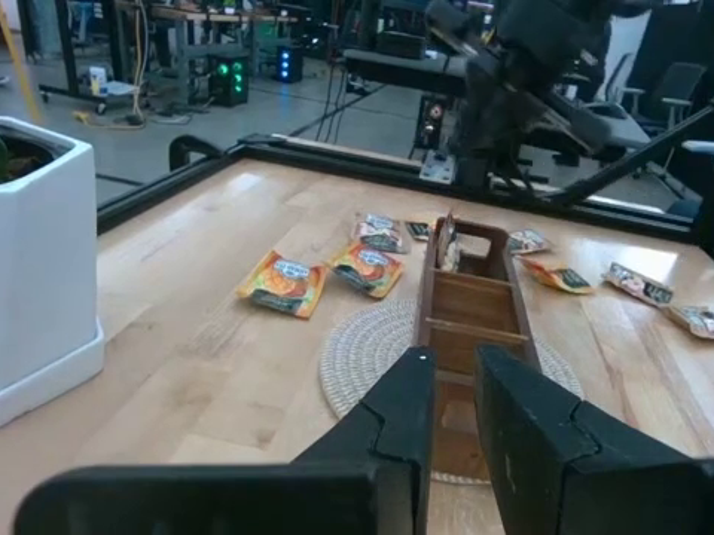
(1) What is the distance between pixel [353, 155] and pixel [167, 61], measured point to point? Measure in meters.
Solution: The 3D distance between pixel [353, 155] and pixel [167, 61] comes to 3.529 m.
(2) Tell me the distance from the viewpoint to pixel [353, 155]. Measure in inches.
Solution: Pixel [353, 155] lies at roughly 31.1 in from the camera.
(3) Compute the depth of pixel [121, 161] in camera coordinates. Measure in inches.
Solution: The distance between the lens and pixel [121, 161] is 110.6 in.
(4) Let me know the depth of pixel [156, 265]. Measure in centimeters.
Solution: From the lens, pixel [156, 265] is about 45.6 cm away.
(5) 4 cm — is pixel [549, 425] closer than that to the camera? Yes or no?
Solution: No
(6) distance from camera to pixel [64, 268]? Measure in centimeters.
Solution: The distance from the camera to pixel [64, 268] is 28.5 cm.
